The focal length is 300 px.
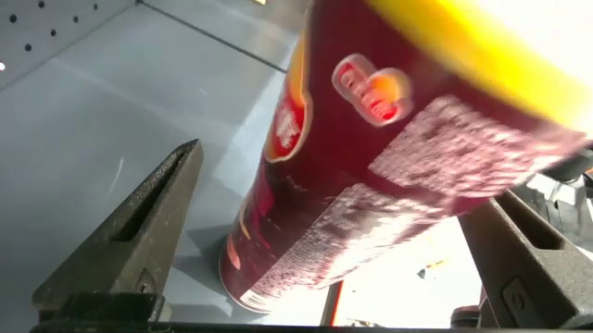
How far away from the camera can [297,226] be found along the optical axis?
0.328 ft

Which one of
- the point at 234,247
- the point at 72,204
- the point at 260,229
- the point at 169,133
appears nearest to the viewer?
the point at 260,229

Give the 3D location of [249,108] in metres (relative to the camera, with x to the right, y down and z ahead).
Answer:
(-0.041, -0.060, 0.294)

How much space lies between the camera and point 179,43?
1.013ft

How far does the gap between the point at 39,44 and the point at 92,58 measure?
3.5cm

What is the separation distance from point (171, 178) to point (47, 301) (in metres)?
0.043

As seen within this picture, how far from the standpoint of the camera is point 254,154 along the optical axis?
26.7 centimetres

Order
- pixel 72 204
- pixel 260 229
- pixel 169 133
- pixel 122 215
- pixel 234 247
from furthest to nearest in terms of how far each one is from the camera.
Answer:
1. pixel 169 133
2. pixel 72 204
3. pixel 234 247
4. pixel 260 229
5. pixel 122 215

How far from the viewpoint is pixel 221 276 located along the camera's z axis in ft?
0.645

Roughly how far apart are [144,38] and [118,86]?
2.75 inches

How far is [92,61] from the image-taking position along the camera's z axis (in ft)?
0.860

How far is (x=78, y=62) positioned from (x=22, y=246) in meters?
0.156

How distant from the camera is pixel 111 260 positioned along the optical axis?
7.1 cm

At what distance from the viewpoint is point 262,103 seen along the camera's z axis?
30.2cm

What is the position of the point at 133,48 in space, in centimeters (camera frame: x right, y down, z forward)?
(-14.7, -11.4, 28.6)

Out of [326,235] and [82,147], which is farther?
[82,147]

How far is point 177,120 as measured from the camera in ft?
0.853

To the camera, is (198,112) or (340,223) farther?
(198,112)

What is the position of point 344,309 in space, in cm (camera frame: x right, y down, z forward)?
(3.8, 10.1, 22.5)

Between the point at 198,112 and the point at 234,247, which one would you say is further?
the point at 198,112

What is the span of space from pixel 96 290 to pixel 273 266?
0.071m

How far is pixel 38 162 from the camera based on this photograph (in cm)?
20.7

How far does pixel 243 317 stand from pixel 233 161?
11.9cm
